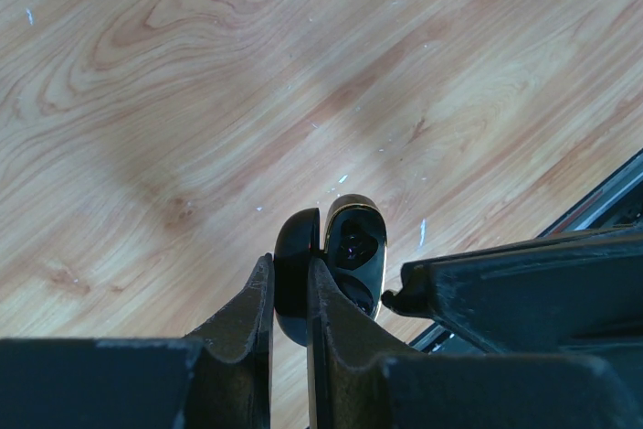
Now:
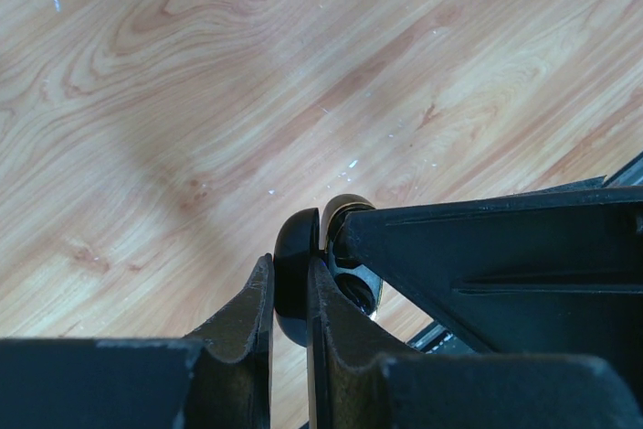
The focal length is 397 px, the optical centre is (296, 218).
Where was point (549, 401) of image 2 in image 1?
on the gripper
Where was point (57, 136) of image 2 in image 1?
[33, 155]
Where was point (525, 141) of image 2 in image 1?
[514, 153]
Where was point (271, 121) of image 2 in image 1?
[259, 137]
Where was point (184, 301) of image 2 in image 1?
[169, 321]
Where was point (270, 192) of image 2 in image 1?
[258, 209]
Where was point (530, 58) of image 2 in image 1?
[519, 71]
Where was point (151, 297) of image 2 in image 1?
[134, 318]
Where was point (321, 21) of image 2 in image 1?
[311, 35]
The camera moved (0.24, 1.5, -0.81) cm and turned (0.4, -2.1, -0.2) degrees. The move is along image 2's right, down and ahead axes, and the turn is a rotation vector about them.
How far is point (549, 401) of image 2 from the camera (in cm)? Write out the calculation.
Match in image 1: it moves with the camera, so can't triangulate
Depth ≈ 3.2 cm
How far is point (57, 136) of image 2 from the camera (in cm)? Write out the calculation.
Match in image 1: (33, 155)
Lens distortion: small
With the camera's turn undone = (33, 155) rotated by (-0.4, 2.1, 0.2) degrees = (54, 158)
Parallax in y = 158 − 136 = 22 px
Pixels from centre = 158 − 218 = -60 px
Depth = (focal length × move down − pixels from centre × move ahead) ÷ parallax = (397 × 1.5 − (-60) × (-0.81)) ÷ 22 = (595.5 − 48.6) ÷ 22 = 546.9 ÷ 22 = 24.9 cm
